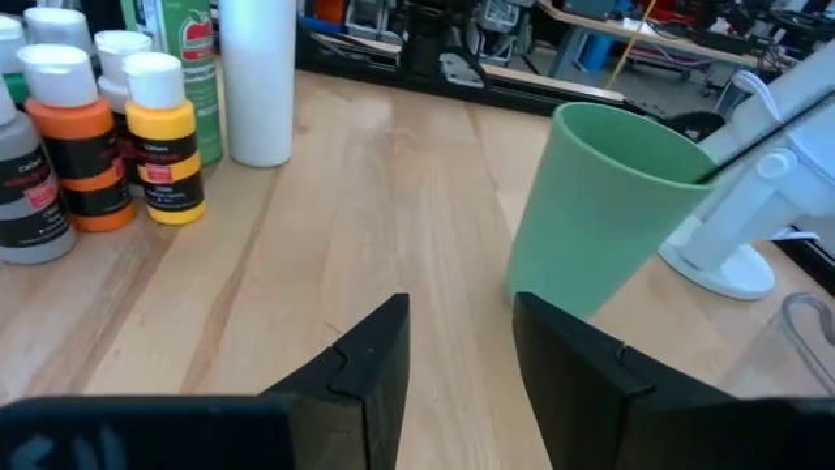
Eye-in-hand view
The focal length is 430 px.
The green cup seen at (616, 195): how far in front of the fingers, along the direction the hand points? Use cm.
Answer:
9.7
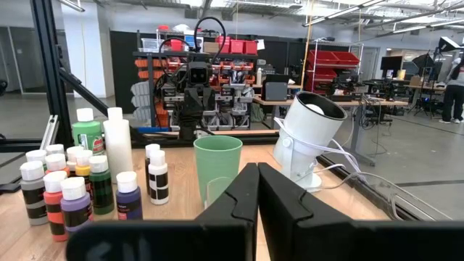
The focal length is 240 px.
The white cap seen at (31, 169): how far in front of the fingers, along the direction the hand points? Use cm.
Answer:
21.7
